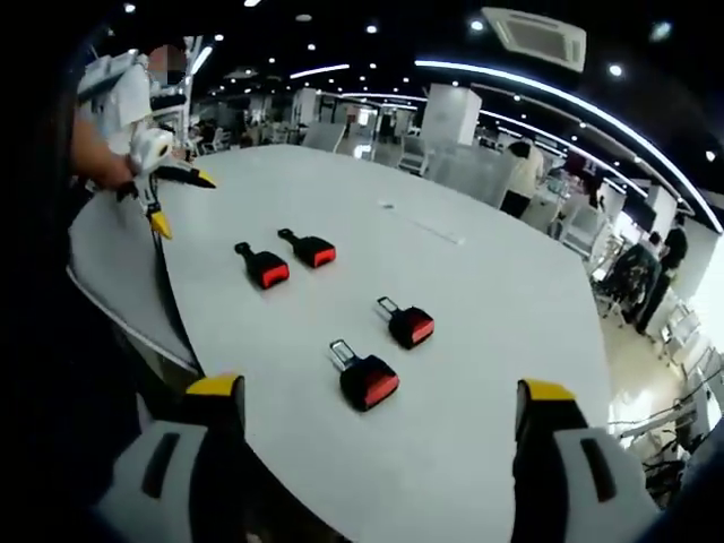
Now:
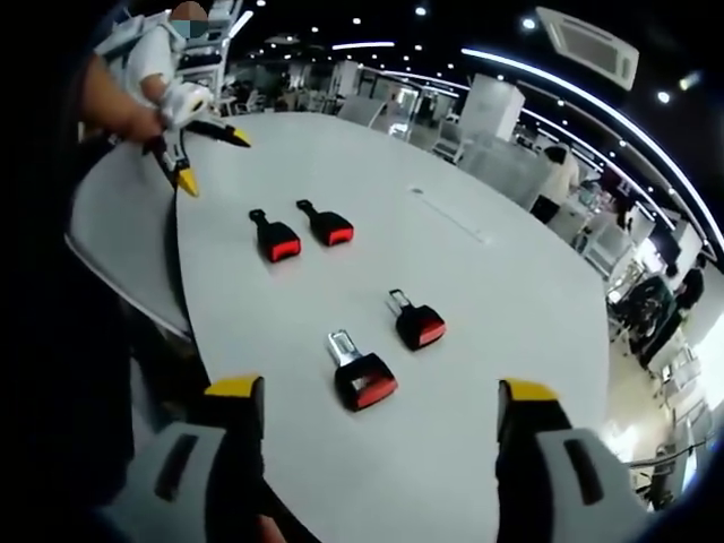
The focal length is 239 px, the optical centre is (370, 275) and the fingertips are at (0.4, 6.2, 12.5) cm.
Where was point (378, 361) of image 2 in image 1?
[378, 361]
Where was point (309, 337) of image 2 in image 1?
[309, 350]
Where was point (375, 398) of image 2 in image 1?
[380, 396]
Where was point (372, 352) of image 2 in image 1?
[371, 354]
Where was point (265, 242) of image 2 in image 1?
[254, 271]
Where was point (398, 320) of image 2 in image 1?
[390, 324]
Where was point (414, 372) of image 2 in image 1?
[413, 368]
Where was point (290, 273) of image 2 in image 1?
[282, 296]
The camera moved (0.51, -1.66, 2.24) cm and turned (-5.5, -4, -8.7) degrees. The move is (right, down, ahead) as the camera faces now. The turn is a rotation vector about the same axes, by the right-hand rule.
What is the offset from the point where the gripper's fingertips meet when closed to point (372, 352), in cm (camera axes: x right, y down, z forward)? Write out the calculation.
In image 1: (371, 354)
Lens distortion: small
With the camera's turn undone = (371, 354) rotated by (5.5, 4, 8.7) degrees = (377, 330)
Disparity in y = 330 − 352 = -22 px
Pixels from centre = 330 − 275 = 55 px
Depth = (focal length × move down − pixels from centre × move ahead) ÷ disparity = (239 × (-1.66) − 55 × 2.24) ÷ (-22) = (-396.74 − 123.2) ÷ (-22) = -519.94 ÷ (-22) = 23.6 cm
Right of the camera ≈ 0.2 cm
Down from the camera ≈ 7.8 cm
Offset = (right, down, depth) − fingertips = (0.2, 7.8, 23.6) − (0.4, 6.2, 12.5) = (-0.2, 1.6, 11.1) cm
If I closed now, would that point be between the fingertips? no
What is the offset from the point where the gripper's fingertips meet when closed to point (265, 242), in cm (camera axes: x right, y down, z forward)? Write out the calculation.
In image 1: (254, 271)
Lens distortion: too large to triangulate
Depth ≈ 31.2 cm
Right of the camera ≈ -14.8 cm
Down from the camera ≈ -4.7 cm
Offset = (right, down, depth) − fingertips = (-14.8, -4.7, 31.2) − (0.4, 6.2, 12.5) = (-15.2, -10.9, 18.7) cm
If I closed now, would that point be between the fingertips? no
